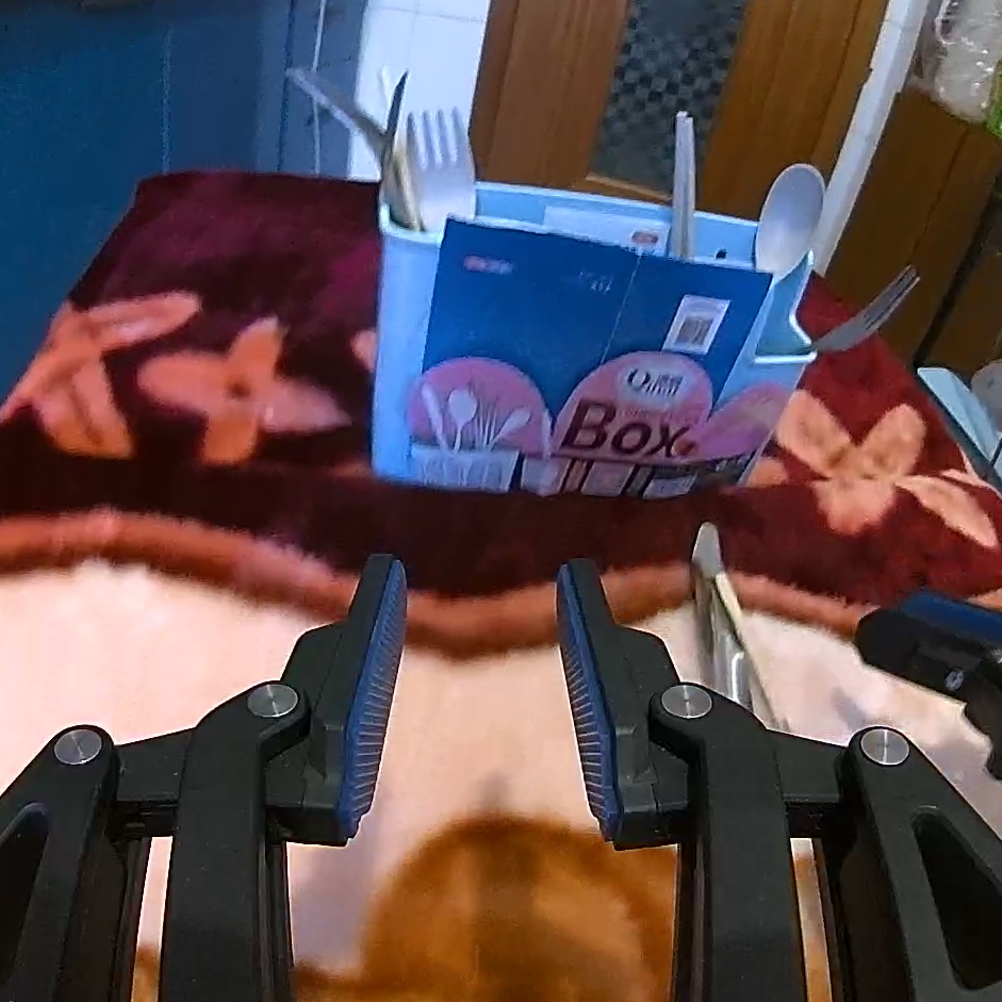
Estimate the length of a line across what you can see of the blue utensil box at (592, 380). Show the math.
Physical span ≈ 12.8 cm
Edge pixels: (588, 495), (599, 196)
Span in the image = √((599 − 588)² + (495 − 196)²) = 299 px
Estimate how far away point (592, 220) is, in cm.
27.2
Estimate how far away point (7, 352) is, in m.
0.61
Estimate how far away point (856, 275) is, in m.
1.19
